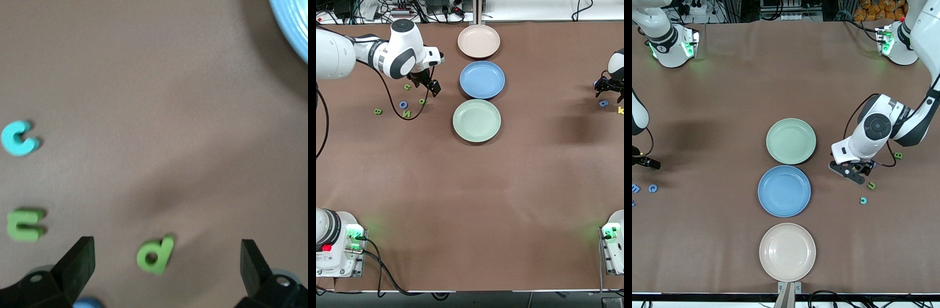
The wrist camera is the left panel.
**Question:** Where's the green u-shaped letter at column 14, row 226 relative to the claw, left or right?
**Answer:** Left

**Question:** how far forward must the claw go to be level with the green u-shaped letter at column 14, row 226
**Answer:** 0.029 m

